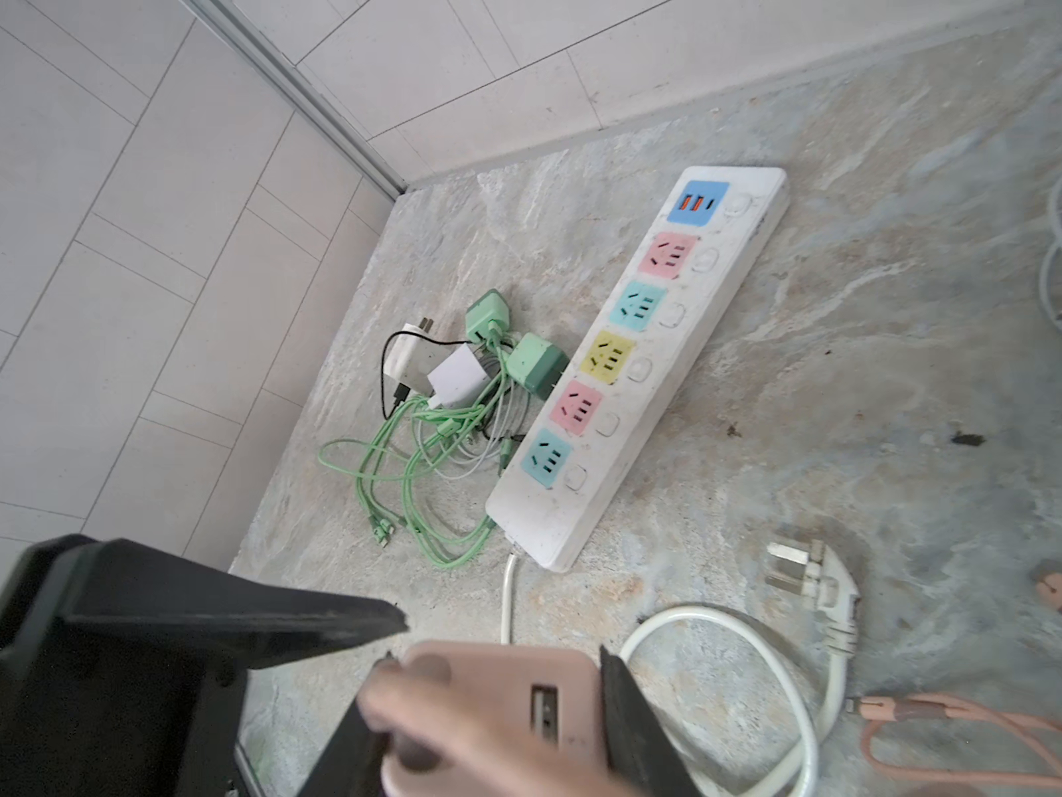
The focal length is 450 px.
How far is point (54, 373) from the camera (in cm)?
53.9
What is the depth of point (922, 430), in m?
0.23
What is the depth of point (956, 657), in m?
0.20
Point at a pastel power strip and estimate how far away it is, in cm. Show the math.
Position in the image: (717, 220)
Endpoints: (521, 547), (747, 168)
Size in pixels = sqrt((747 - 521)^2 + (547 - 168)^2) = 441 px
Physical size: about 30.0 cm
Depth = focal length * physical size / size in pixels = 450 * 30.0 / 441 = 30.6 cm
